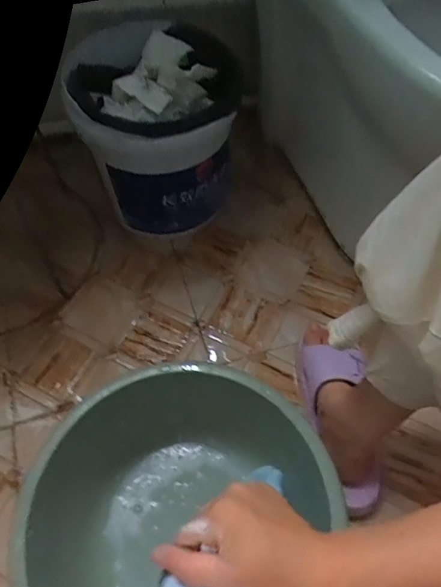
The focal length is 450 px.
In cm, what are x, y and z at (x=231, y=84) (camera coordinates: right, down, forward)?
(1.9, -36.2, 78.0)

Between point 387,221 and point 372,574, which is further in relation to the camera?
point 387,221

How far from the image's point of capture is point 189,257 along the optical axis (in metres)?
0.799

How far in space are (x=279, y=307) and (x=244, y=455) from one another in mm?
256

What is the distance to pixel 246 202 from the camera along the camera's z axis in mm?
858

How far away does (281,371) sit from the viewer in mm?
689

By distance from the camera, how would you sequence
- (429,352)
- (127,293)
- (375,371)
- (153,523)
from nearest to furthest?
(429,352) < (375,371) < (153,523) < (127,293)

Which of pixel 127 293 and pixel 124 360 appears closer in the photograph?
pixel 124 360

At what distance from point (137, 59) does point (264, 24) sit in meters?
0.236

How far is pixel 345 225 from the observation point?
0.797m

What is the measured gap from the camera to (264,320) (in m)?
0.741

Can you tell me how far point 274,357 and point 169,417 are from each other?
0.624 ft

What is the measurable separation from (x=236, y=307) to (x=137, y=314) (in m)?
0.164

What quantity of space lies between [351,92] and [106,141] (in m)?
0.344

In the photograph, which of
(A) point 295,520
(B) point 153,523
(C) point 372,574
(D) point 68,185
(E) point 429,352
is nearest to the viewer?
(C) point 372,574

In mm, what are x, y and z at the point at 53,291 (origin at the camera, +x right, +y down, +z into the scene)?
(-280, -4, 756)

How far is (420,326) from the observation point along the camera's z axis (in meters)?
0.374

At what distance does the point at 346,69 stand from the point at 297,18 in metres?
0.144

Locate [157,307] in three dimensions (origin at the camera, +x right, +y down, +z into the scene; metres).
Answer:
(-0.106, 0.024, 0.751)

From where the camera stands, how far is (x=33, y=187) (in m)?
0.837

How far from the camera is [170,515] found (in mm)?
579

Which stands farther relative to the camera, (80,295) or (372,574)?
(80,295)

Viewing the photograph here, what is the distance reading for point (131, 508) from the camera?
1.911 ft
